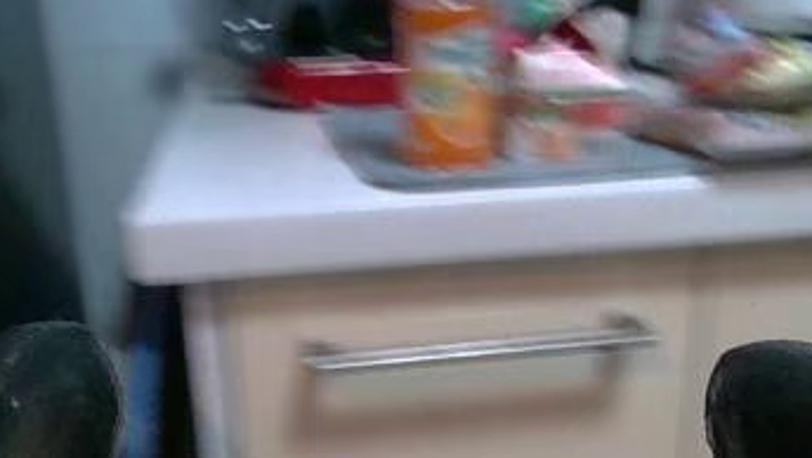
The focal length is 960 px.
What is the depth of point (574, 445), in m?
0.618
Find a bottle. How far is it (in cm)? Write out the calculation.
Pixel: (442, 3)
Opposite edges: (395, 9), (490, 3)
Size in pixels = sqrt((490 - 395)**2 + (9 - 3)**2) = 95 px
True size ~ 5.7 cm
Depth = focal length * true size / size in pixels = 960 * 5.7 / 95 = 57.6 cm
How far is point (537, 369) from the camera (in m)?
0.594
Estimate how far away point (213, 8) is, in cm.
99.4
